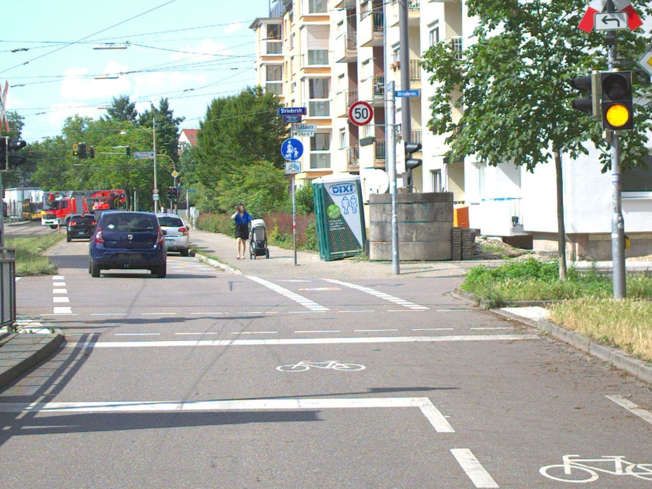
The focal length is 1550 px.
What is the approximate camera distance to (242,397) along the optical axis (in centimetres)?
1219

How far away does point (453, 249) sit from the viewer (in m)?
39.7

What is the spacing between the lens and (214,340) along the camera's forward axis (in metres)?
17.0

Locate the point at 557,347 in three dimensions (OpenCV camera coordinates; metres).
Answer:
(2.37, 1.04, 15.99)

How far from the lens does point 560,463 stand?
9.12 m

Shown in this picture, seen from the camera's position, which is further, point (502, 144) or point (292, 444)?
point (502, 144)

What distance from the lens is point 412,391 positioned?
12.5 meters

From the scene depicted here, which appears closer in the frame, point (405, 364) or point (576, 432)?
point (576, 432)

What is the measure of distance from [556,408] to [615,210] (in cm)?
3062

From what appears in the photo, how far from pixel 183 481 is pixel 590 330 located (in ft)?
28.3

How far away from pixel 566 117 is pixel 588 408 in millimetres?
12850

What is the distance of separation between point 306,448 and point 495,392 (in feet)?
9.96

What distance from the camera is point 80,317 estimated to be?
68.8 ft

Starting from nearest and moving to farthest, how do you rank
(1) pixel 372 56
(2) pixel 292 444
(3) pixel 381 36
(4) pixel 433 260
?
(2) pixel 292 444 < (4) pixel 433 260 < (3) pixel 381 36 < (1) pixel 372 56

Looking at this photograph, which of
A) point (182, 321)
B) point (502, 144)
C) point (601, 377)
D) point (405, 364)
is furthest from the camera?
point (502, 144)

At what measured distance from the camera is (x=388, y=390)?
12591mm

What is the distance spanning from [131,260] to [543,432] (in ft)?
80.6

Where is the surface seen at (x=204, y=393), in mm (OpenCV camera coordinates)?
(-971, 1185, 12453)

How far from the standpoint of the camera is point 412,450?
9654mm

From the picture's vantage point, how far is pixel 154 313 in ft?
72.2

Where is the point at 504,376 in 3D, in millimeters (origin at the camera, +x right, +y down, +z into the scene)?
(1541, 1130, 13447)

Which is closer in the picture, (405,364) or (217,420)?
(217,420)

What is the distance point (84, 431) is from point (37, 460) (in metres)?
1.28
